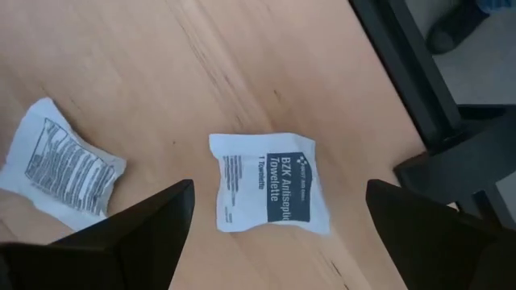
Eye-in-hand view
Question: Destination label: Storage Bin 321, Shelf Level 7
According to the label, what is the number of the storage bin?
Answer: Bin 321

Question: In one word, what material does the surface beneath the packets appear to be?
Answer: Wood

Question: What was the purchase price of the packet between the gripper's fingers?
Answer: The photo cannot show that.

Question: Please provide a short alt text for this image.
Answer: Two small white packets with dark printing lie on a flat surface, viewed from above by a gripper's camera.

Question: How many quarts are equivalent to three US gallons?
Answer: Three US gallons are equivalent to twelve US quarts.

